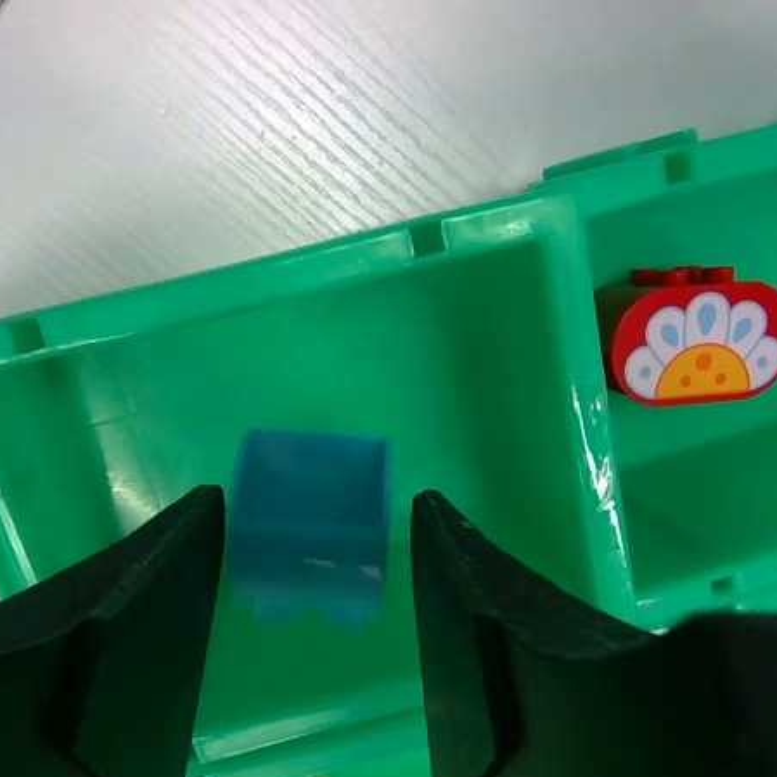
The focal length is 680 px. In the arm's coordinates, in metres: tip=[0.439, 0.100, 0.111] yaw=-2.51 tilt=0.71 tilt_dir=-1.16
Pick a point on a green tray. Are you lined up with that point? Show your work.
Green tray: pixel (438, 336)
Going straight down, the gripper lands at: (277, 428)
Error right in the picture ≈ 0.054 m
Error up in the picture ≈ 0.031 m
Picture right, in the arm's axes = (cos(yaw), sin(yaw)) = (cos(-2.51), sin(-2.51)) = (-0.807, -0.590)
Picture up, in the arm's axes = (-sin(yaw), cos(yaw)) = (0.590, -0.807)
Move = error right × picture right + error up × picture up = 0.054 × (-0.807, -0.590) + 0.031 × (0.590, -0.807) = (-0.025, -0.057) m
Target = tip + move = (0.439, 0.100) + (-0.025, -0.057) = (0.414, 0.043) m
Distance to move = √((-0.025)² + (-0.057)²) = 0.062 m
Lined up (within 0.02 m)? 0.062 ≥ 0.02, so no
